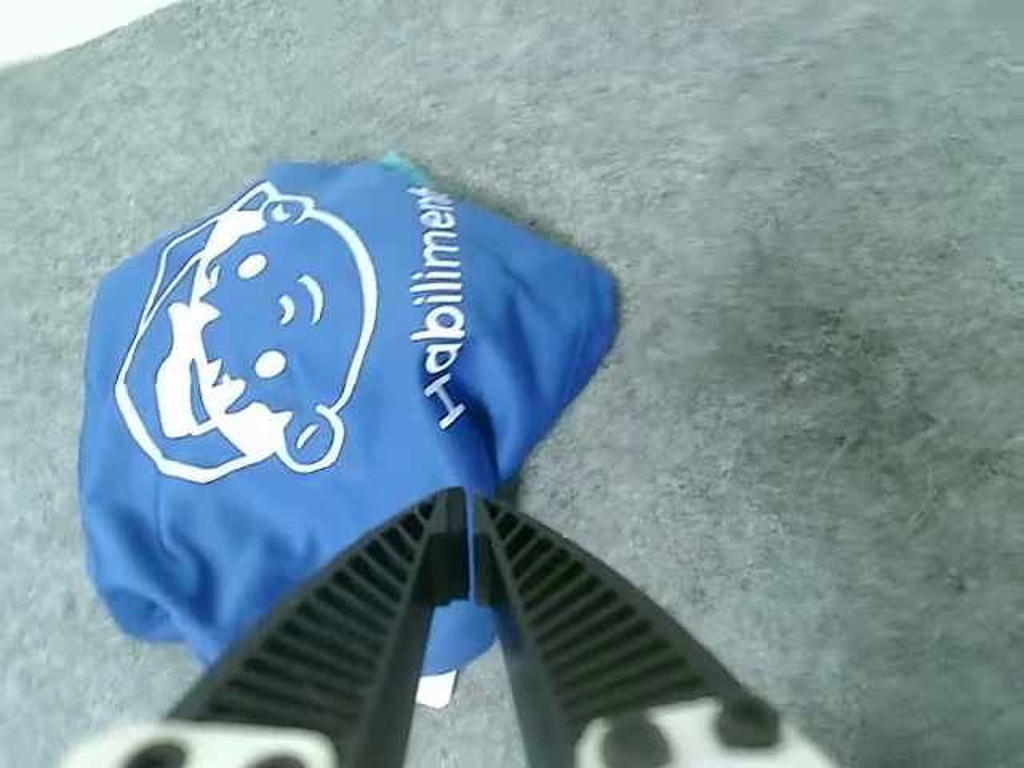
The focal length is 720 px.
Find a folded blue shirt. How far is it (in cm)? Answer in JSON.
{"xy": [320, 399], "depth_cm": 28.5}
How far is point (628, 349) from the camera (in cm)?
32.2
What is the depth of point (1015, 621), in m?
0.261
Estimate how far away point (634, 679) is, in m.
0.086
